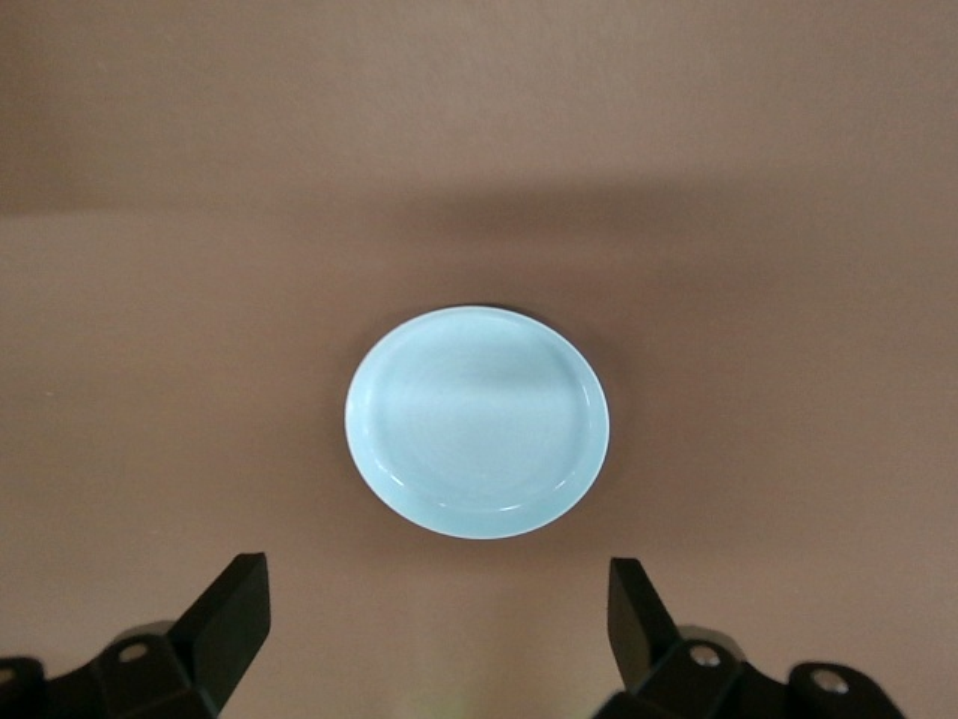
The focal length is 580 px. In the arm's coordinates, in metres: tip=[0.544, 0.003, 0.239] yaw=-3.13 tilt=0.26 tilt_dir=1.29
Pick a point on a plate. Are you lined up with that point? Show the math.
Plate: pixel (476, 412)
Spot straight below the gripper: (489, 320)
Gap right in the image ≈ -0.010 m
Gap up in the image ≈ -0.070 m
Image right, in the arm's axes = (cos(yaw), sin(yaw)) = (cos(-3.13), sin(-3.13)) = (-1.000, -0.012)
Image up, in the arm's axes = (-sin(yaw), cos(yaw)) = (0.012, -1.000)
Move = gap right × image right + gap up × image up = -0.010 × (-1.000, -0.012) + (-0.070) × (0.012, -1.000) = (0.009, 0.070) m
New position = tip + move = (0.544, 0.003) + (0.009, 0.070) = (0.553, 0.073) m
Distance to move = √(0.009² + 0.070²) = 0.071 m
Lined up (within 0.02 m)? 0.071 ≥ 0.02, so no
